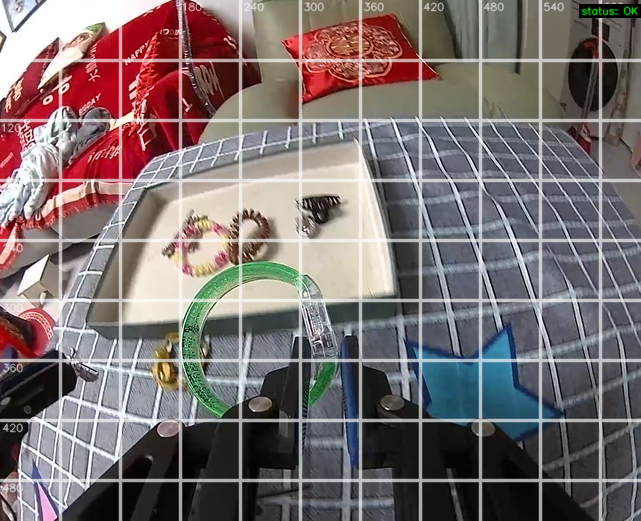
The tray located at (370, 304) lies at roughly twenty centimetres from the camera.
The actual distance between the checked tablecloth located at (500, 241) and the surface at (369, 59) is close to seventy-six centimetres.
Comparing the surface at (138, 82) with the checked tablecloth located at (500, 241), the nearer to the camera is the checked tablecloth located at (500, 241).
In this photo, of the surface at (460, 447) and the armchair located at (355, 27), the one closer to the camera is the surface at (460, 447).
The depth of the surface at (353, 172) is thirty-three centimetres.
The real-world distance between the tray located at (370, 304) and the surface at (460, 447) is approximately fourteen centimetres.
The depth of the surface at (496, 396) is sixteen centimetres.
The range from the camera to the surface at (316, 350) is twelve centimetres.
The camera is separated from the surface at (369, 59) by seventy-three centimetres.
